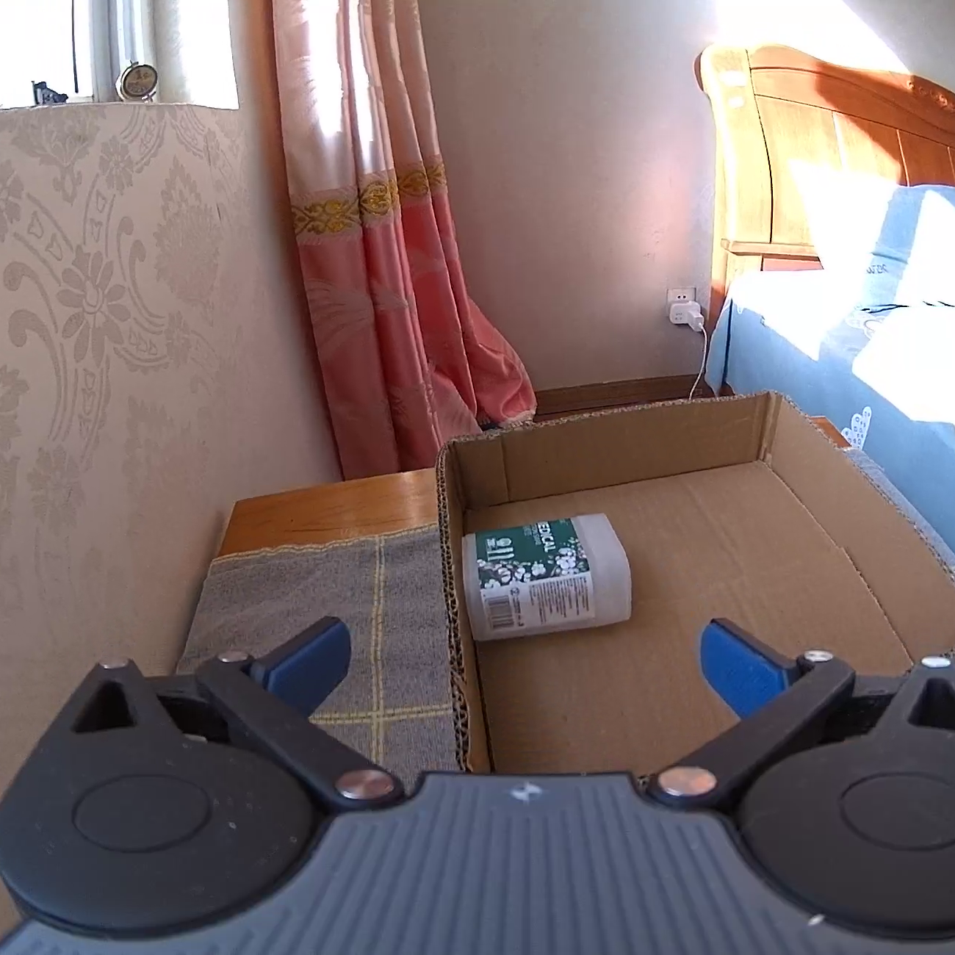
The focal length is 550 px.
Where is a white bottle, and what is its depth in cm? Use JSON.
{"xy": [546, 575], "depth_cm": 26.9}
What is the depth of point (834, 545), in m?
0.326
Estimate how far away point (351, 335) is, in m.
0.778
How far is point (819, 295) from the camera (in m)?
1.065
